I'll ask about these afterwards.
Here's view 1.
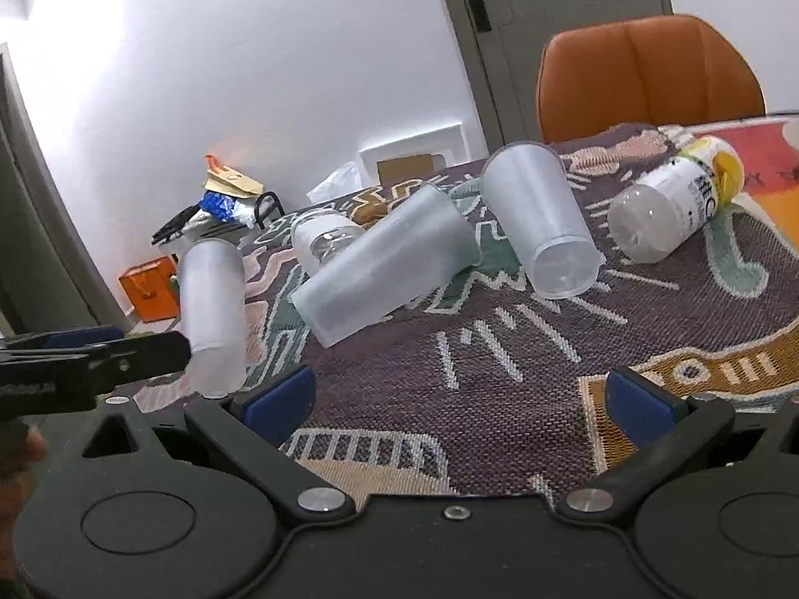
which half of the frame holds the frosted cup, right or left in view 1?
right
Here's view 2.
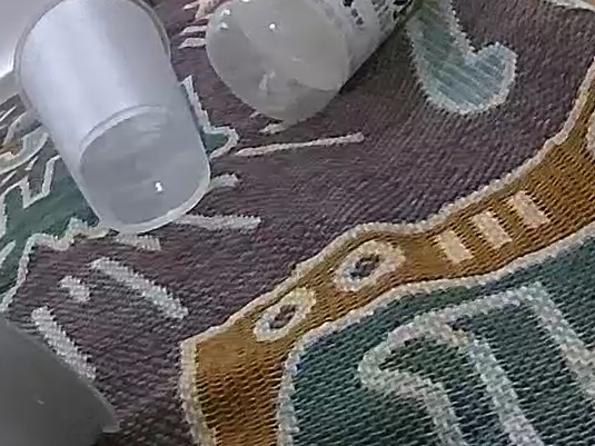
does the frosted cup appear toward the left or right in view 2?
left
